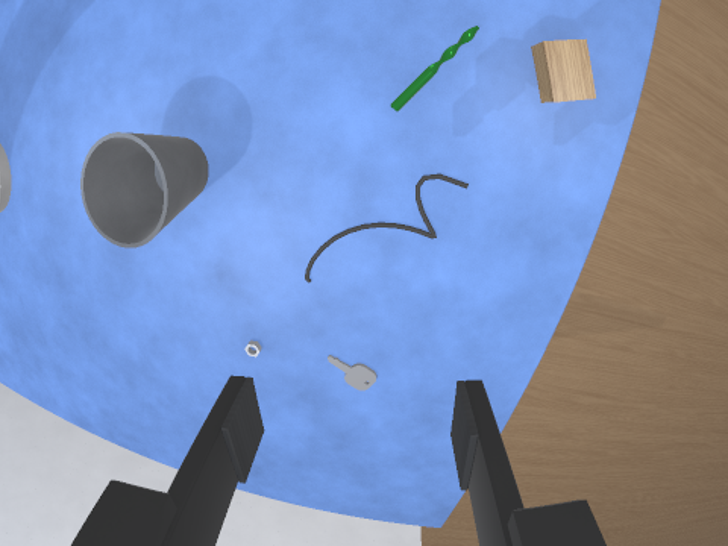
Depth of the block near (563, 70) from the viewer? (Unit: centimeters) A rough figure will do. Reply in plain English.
In this image, the depth of the block near (563, 70) is roughly 21 cm.
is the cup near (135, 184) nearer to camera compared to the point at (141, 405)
Yes
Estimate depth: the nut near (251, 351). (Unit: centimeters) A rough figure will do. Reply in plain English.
The z-distance from the camera to the nut near (251, 351) is 35 cm.
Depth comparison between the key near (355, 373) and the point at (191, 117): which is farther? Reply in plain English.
Depth comparison of the key near (355, 373) and the point at (191, 117): the farther is the key near (355, 373).
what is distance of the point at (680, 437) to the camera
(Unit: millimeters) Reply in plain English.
From the lens, the point at (680, 437) is about 1230 mm away.
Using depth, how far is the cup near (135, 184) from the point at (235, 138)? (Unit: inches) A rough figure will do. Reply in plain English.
The Euclidean distance from the cup near (135, 184) to the point at (235, 138) measures 3 in.
